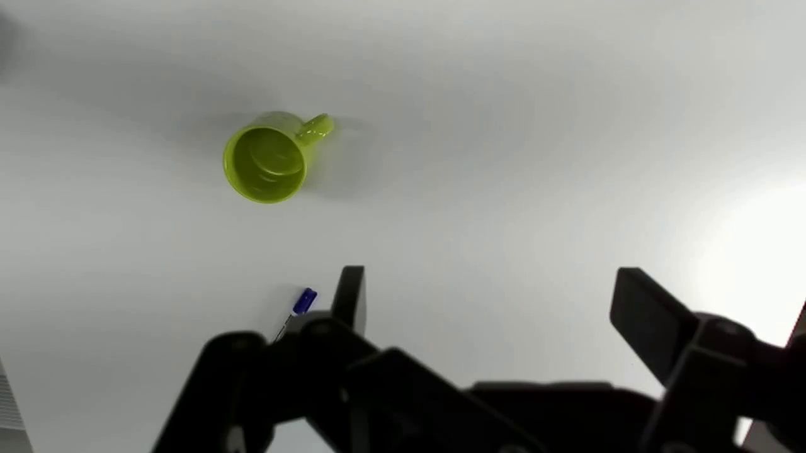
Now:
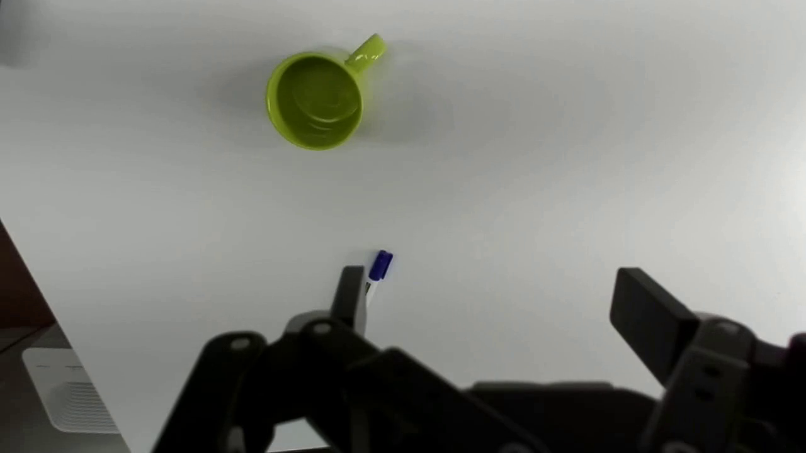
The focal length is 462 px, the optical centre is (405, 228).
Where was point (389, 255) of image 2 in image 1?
[314, 293]
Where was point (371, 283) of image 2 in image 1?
[298, 315]
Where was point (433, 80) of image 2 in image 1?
[371, 153]
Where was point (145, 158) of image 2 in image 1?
[105, 184]
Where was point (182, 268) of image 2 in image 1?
[124, 284]
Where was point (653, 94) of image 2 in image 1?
[546, 188]
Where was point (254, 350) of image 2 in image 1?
on the gripper
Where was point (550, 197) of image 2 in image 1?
[459, 260]
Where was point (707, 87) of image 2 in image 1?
[587, 189]
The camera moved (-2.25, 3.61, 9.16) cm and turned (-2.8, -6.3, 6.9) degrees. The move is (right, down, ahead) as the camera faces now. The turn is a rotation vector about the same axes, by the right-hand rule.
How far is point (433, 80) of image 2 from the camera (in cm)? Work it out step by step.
In image 1: (371, 153)
Lens distortion: small
Without the rotation = (371, 153) rotated by (2.8, 6.3, -6.9) degrees = (411, 132)
Shift in y = 132 - 80 = 52 px
Pixels from centre = 132 - 228 = -96 px
Depth = (focal length * move down - pixels from centre * move ahead) / shift = (462 * 3.61 - (-96) * 9.16) / 52 = (1667.82 - (-879.36)) / 52 = 2547.18 / 52 = 49.0 cm
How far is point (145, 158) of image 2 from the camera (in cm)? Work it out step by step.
In image 1: (105, 184)
Lens distortion: small
Without the rotation = (105, 184) rotated by (2.8, 6.3, -6.9) degrees = (167, 196)
Shift in y = 196 - 158 = 38 px
Pixels from centre = 196 - 228 = -32 px
Depth = (focal length * move down - pixels from centre * move ahead) / shift = (462 * 3.61 - (-32) * 9.16) / 38 = (1667.82 - (-293.12)) / 38 = 1960.94 / 38 = 51.6 cm
